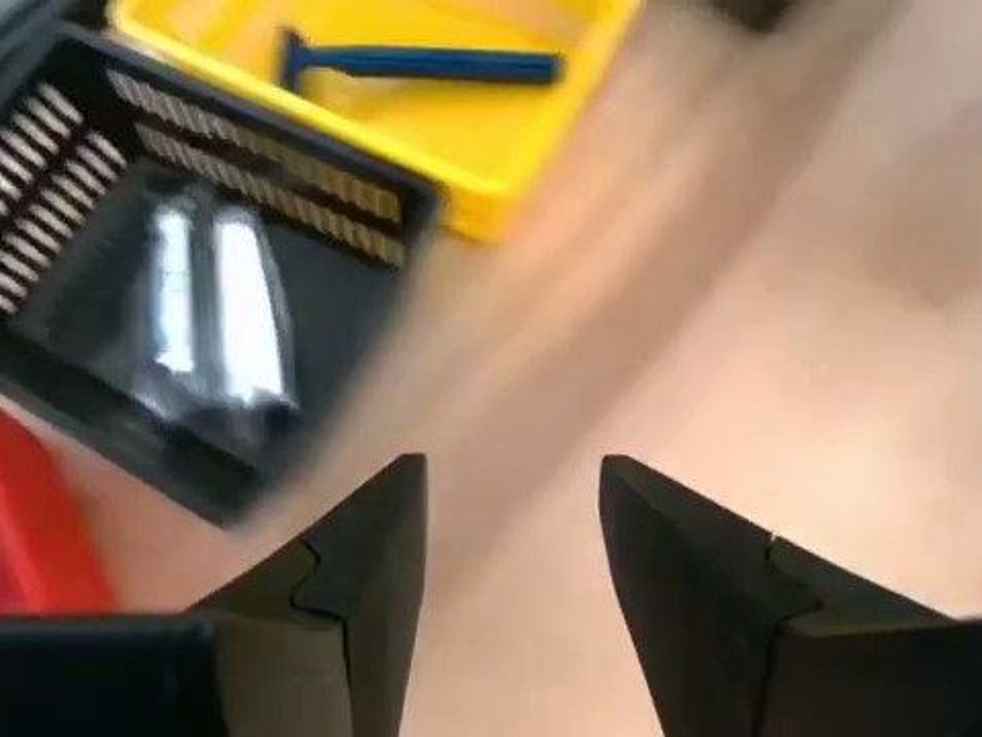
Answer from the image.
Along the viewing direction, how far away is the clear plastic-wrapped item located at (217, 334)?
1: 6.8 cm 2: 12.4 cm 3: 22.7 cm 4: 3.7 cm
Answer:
3
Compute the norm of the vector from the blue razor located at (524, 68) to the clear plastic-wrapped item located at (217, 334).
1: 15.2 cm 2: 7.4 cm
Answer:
1
